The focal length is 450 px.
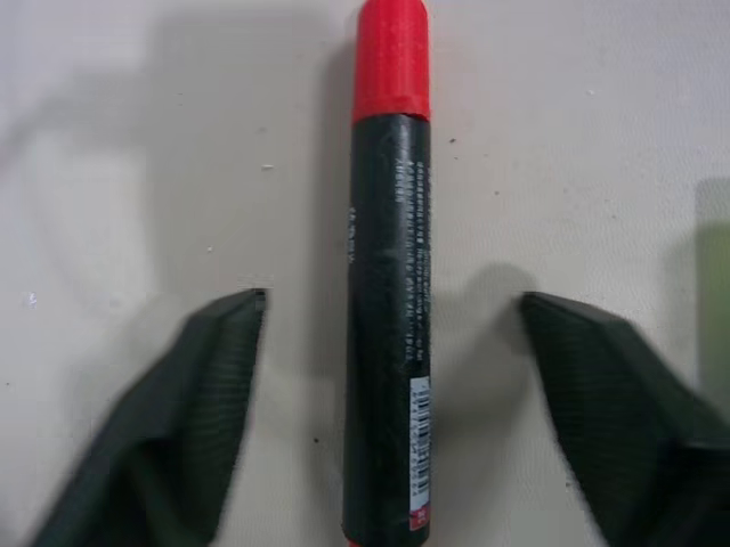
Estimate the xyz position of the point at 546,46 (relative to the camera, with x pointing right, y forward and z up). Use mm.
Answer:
(44, 106, 55)

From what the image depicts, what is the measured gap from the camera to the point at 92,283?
0.392 ft

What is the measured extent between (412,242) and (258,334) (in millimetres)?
37

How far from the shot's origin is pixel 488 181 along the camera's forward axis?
0.106 metres

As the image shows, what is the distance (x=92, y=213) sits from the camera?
0.396 feet

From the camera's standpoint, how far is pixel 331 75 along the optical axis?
11.4 centimetres

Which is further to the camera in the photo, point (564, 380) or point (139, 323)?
point (139, 323)

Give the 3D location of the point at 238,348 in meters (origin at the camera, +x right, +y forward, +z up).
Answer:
(-0.023, 0.082, -0.013)

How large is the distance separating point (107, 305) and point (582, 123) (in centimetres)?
12.7

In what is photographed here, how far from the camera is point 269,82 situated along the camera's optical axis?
114mm

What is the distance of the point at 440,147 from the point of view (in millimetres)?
109

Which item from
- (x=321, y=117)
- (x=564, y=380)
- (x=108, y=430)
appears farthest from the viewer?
(x=321, y=117)

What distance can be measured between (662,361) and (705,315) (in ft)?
0.148

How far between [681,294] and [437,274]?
55 mm

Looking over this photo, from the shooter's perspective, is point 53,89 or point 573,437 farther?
point 53,89

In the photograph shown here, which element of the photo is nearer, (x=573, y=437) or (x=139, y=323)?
(x=573, y=437)

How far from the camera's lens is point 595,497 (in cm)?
7.6

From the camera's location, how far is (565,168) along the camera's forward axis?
104mm

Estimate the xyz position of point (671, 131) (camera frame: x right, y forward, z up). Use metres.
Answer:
(0.071, 0.102, 0.033)

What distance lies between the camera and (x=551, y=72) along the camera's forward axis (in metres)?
0.106

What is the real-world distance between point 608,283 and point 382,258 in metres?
0.053

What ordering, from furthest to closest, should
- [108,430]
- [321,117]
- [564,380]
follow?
[321,117], [564,380], [108,430]

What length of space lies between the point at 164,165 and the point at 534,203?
9.3 centimetres
